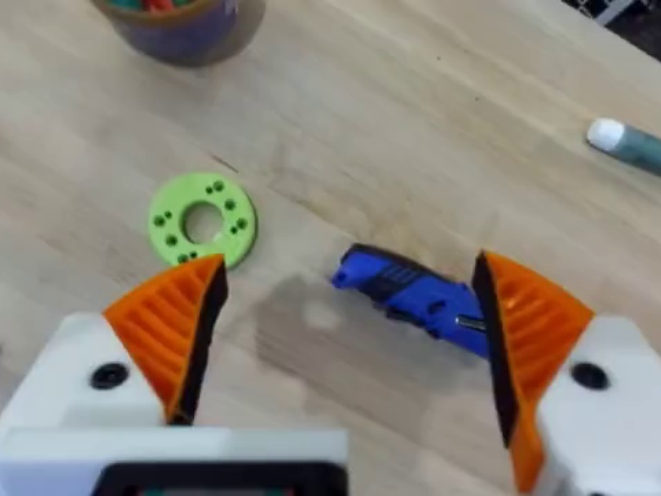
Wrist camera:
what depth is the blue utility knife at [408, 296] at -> Looking through the camera, the blue utility knife at [408, 296] is about 42.5 centimetres away.
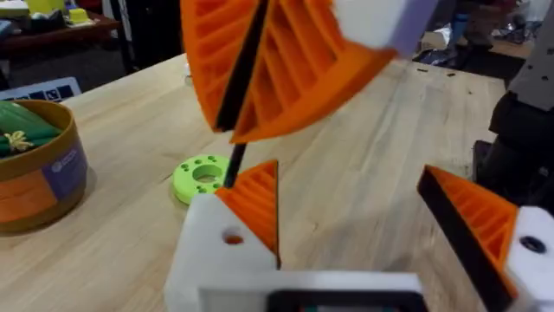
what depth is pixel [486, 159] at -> Looking through the camera, pixel [486, 159] is about 43.3 centimetres away.
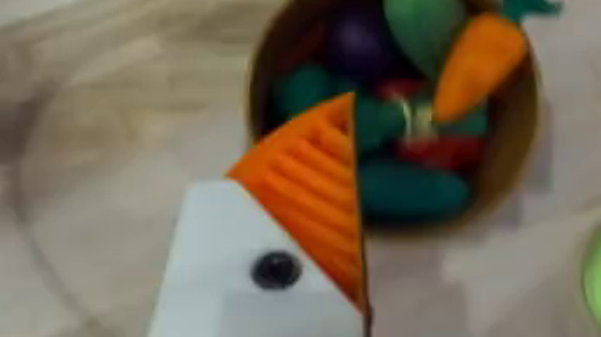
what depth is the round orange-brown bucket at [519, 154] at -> Looking through the camera, the round orange-brown bucket at [519, 154] is about 30.3 centimetres away.
